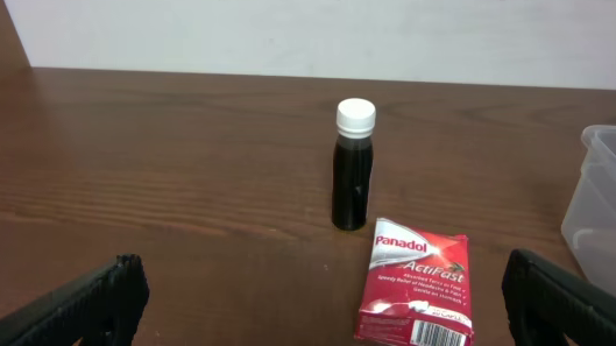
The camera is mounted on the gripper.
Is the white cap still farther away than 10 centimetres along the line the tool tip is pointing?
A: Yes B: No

A

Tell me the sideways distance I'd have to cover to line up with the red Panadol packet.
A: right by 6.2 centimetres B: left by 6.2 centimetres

A

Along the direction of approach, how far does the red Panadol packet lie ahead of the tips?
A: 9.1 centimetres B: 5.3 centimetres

A

